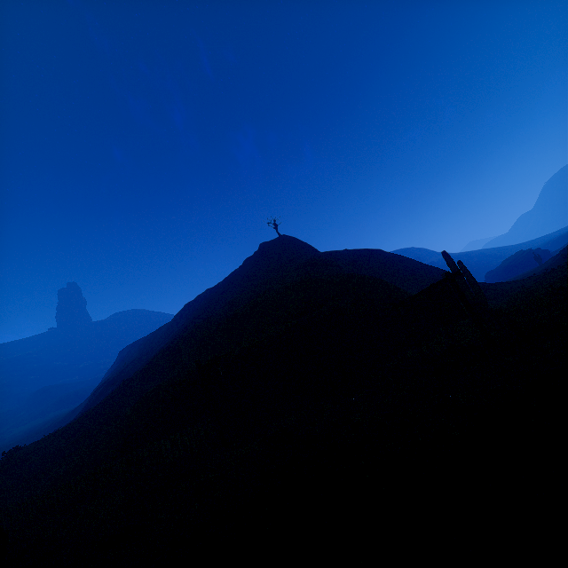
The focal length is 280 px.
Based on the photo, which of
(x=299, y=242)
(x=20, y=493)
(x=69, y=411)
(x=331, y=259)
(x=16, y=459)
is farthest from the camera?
(x=69, y=411)

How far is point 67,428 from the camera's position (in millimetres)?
24625

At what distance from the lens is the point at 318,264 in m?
28.6

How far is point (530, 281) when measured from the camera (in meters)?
24.6

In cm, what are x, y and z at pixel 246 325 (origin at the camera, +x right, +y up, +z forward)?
(-251, -275, 1891)

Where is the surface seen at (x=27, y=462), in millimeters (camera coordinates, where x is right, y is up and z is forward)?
(-18426, -12869, 20438)

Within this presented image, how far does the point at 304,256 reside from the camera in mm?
38500

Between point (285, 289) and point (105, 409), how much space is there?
20.3 m

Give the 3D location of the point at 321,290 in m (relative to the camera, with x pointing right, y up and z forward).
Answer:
(2.48, -0.44, 18.67)

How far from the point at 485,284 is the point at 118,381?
50.4 metres

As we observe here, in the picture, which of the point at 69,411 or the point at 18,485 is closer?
the point at 18,485

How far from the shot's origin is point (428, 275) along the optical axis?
32.0m

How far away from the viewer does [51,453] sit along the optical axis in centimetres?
2092

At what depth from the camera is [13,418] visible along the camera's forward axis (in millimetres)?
78562

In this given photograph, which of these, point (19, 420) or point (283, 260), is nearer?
point (283, 260)

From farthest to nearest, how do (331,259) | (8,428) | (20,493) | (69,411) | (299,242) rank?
(8,428) > (69,411) > (299,242) > (331,259) > (20,493)

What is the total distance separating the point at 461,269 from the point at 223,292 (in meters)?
32.6

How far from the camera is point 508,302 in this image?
16484 mm

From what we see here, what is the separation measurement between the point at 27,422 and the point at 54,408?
601 centimetres

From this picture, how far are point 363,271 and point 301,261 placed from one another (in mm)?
7327

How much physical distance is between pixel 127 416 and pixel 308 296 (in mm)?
12907

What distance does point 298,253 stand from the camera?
133ft

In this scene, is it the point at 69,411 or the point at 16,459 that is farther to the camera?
the point at 69,411
